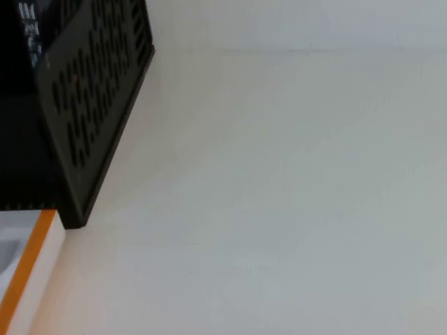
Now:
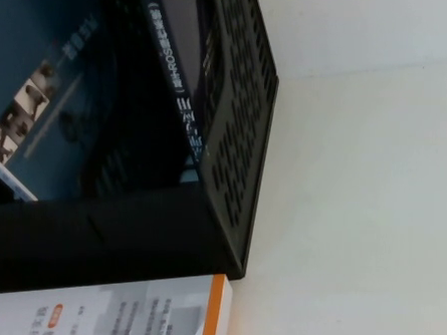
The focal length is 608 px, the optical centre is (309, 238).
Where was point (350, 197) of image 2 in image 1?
[218, 159]
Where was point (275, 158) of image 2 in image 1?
[140, 119]
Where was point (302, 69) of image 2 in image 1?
[181, 42]
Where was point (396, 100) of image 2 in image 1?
[277, 80]
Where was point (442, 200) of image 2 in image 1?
[316, 169]
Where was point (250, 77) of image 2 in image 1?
[118, 25]
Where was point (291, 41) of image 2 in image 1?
[171, 9]
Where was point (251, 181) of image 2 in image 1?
[107, 130]
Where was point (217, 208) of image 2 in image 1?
[55, 132]
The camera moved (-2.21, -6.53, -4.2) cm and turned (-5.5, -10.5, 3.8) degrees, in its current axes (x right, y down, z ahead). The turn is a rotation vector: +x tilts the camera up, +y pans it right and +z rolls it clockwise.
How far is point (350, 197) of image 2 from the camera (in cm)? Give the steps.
Same point in image 1: (218, 159)
Lens distortion: small
With the camera's turn undone = (218, 159) rotated by (5.5, 10.5, -3.8) degrees = (323, 102)
Parallax in y = 102 − 197 = -95 px
Pixels from centre = 102 − 238 = -136 px
Depth = (focal length × move down − pixels from centre × move ahead) / parallax = (608 × (-6.53) − (-136) × (-4.2)) / (-95) = (-3970.24 − 571.2) / (-95) = -4541.44 / (-95) = 47.8 cm
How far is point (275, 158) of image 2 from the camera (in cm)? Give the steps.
Same point in image 1: (140, 119)
Lens distortion: small
With the camera's turn undone = (140, 119) rotated by (5.5, 10.5, -3.8) degrees = (244, 70)
Parallax in y = 70 − 158 = -88 px
Pixels from centre = 70 − 238 = -168 px
Depth = (focal length × move down − pixels from centre × move ahead) / parallax = (608 × (-6.53) − (-168) × (-4.2)) / (-88) = (-3970.24 − 705.6) / (-88) = -4675.84 / (-88) = 53.1 cm
